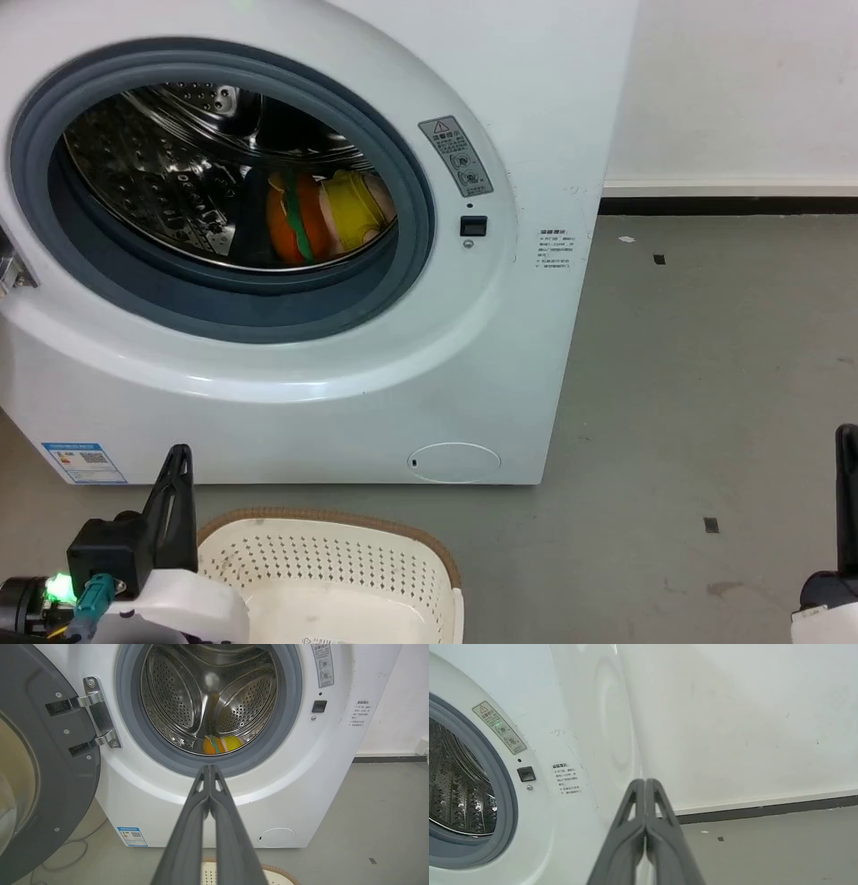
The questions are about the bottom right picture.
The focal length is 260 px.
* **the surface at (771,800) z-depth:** 36in
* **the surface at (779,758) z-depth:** 34in
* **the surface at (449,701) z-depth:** 14in
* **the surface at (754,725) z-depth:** 33in
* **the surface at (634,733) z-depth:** 33in
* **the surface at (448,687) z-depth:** 14in
